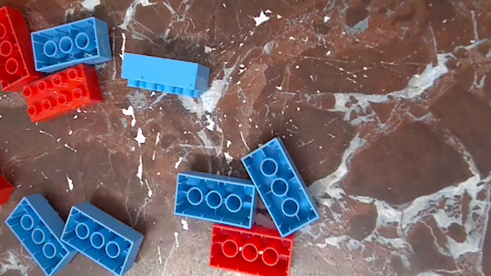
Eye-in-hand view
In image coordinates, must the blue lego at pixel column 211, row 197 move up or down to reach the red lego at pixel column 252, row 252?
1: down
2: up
1
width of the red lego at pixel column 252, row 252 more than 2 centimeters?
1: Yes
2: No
1
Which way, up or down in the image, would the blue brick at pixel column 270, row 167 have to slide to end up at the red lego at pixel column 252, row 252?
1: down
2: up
1
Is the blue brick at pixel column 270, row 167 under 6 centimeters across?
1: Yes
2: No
1
